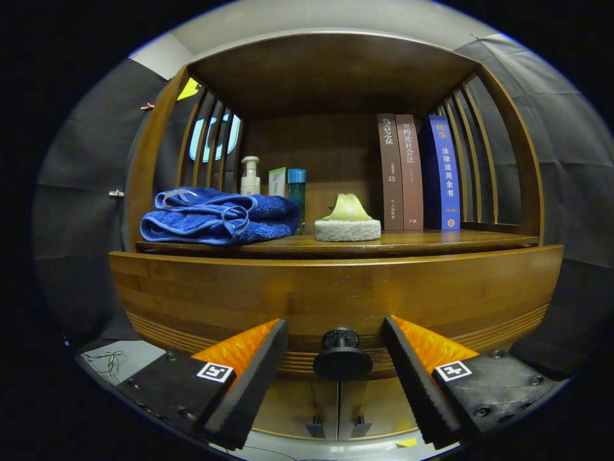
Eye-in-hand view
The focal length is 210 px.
**Question:** Work out how far the spot at (x=291, y=166) is from the camera's viewpoint.
**Answer:** It's 52.8 cm away.

**Question:** Which object, the spot at (x=449, y=121) or the spot at (x=268, y=127), has more distance to the camera?
**Answer:** That's the spot at (x=268, y=127).

**Question:** For the spot at (x=247, y=97) and the spot at (x=441, y=200), how much farther from the camera is the first?
**Answer:** 8.1 cm behind.

**Question:** the camera and the spot at (x=401, y=354) less than 4.7 cm apart?
**Answer:** no

